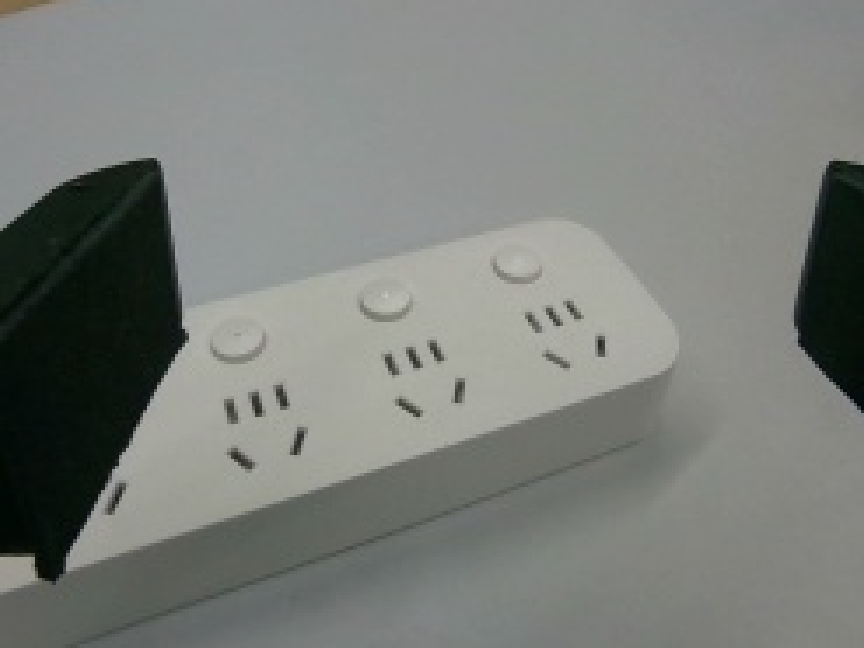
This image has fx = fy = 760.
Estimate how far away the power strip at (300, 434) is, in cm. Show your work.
Real size ≈ 7.2 cm
Opposite edges: (252, 295), (340, 546)
Apparent size = √((340 − 252)² + (546 − 295)²) = 266 px
Depth = focal length × real size / apparent size = 760 × 7.2 / 266 = 20.6 cm
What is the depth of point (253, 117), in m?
0.345
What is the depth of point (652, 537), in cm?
19.9
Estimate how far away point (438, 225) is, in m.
0.291
